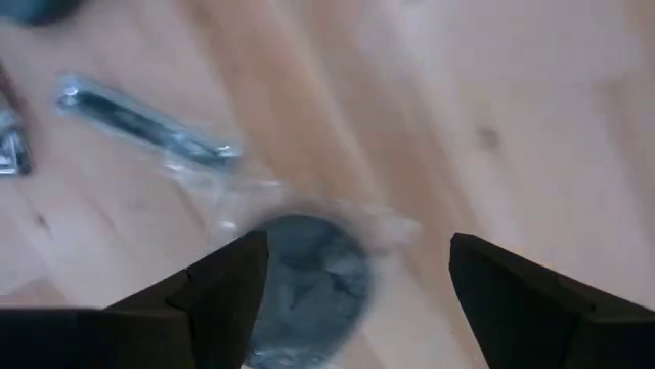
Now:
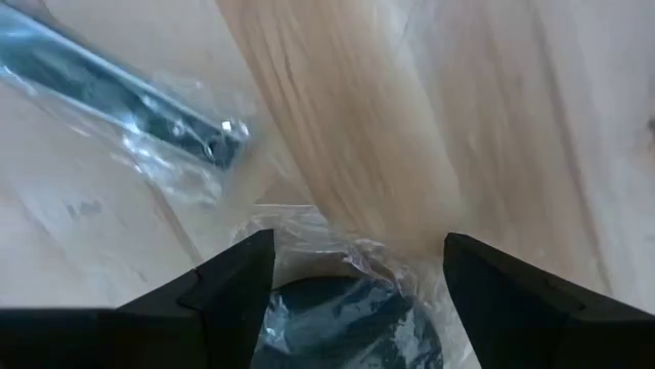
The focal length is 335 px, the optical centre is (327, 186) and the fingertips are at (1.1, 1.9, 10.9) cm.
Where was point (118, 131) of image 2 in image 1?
[162, 155]
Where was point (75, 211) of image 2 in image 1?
[129, 207]
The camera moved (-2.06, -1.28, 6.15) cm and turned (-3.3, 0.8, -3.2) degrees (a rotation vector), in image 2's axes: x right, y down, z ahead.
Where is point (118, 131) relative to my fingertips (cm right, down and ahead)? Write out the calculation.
Match in image 1: (162, 155)
Lens distortion: small
Corrected for the turn = (162, 155) rotated by (3.3, -0.8, 3.2) degrees = (157, 126)
Disparity in x = 157 − 118 = 39 px
Pixels from centre = 157 − 327 = -170 px
Depth = (focal length × move right − pixels from centre × move ahead) ÷ disparity = (335 × (-2.06) − (-170) × 6.15) ÷ 39 = (-690.1 − (-1045.5)) ÷ 39 = 355.4 ÷ 39 = 9.1 cm
Right of the camera = (x − centre x) × depth ÷ focal length = (118 − 327) × 9.1 ÷ 335 = -5.7 cm
Down from the camera = (y − centre y) × depth ÷ focal length = (131 − 186) × 9.1 ÷ 335 = -1.5 cm
From the fingertips = (right, down, depth) − fingertips = (-5.7, -1.5, 9.1) − (1.1, 1.9, 10.9) = (-6.8, -3.4, -1.8) cm
Between the fingers? no
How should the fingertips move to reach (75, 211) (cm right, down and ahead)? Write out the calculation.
Match in image 1: (129, 207)
Lens distortion: small
Corrected for the turn = (129, 207) rotated by (3.3, -0.8, 3.2) degrees = (123, 176)
Disparity in x = 123 − 75 = 48 px
Pixels from centre = 123 − 327 = -204 px
Depth = (focal length × move right − pixels from centre × move ahead) ÷ disparity = (335 × (-2.06) − (-204) × 6.15) ÷ 48 = (-690.1 − (-1254.6)) ÷ 48 = 564.5 ÷ 48 = 11.8 cm
Right of the camera ≈ -9.1 cm
Down from the camera ≈ 0.9 cm
From the fingertips = (right, down, depth) − fingertips = (-9.1, 0.9, 11.8) − (1.1, 1.9, 10.9) = (-10.2, -1.0, 0.9) cm
Between the fingers? no
